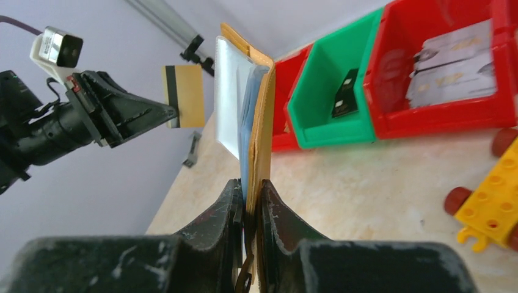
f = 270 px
Q1. If my eyes are on the black card at pixel (344, 106) and I'm where the camera is, should I glance left or right to spot the yellow toy block at pixel (486, 213)? Format: JSON
A1. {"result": "right"}

Q2. Scanning the image from right to left, is the black card at pixel (344, 106) passed before the yellow toy block at pixel (486, 213)? Format: JSON
A2. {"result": "no"}

